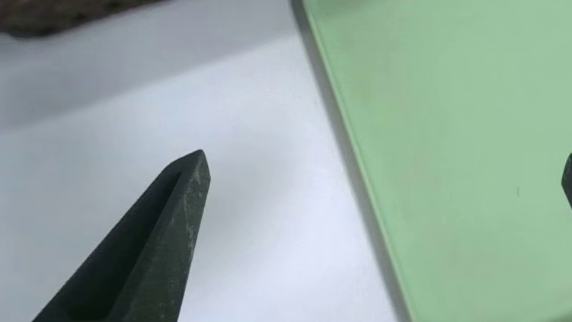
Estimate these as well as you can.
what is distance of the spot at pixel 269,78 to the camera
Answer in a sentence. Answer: The spot at pixel 269,78 appears at a camera distance of 12.2 inches.
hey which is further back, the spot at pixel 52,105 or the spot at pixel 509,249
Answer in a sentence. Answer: Of the spot at pixel 52,105 and the spot at pixel 509,249, the more remote from the camera is the spot at pixel 52,105.
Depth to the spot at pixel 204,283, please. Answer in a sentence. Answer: The camera is separated from the spot at pixel 204,283 by 11.8 inches.
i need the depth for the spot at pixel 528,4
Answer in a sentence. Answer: By my estimate, the spot at pixel 528,4 is 11.7 inches from the camera.
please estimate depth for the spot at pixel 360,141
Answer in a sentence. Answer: The spot at pixel 360,141 has a depth from the camera of 11.7 inches.
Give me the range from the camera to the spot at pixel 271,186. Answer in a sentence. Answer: Along the camera's viewing axis, the spot at pixel 271,186 is 11.9 inches out.
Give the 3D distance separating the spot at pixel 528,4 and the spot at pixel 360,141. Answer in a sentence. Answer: The distance of the spot at pixel 528,4 from the spot at pixel 360,141 is about 5.4 inches.
